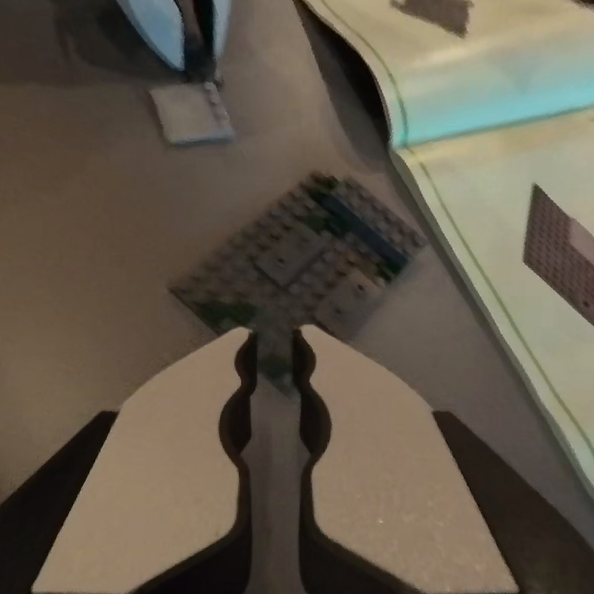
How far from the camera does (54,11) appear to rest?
256mm

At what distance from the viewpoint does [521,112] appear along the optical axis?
0.970 feet

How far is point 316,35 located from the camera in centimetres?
29.7

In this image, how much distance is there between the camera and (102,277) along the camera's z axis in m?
0.191

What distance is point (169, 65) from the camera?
25.6cm

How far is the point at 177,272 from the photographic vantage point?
201mm

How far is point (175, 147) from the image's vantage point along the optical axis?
0.764 feet

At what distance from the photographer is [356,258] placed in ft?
0.722
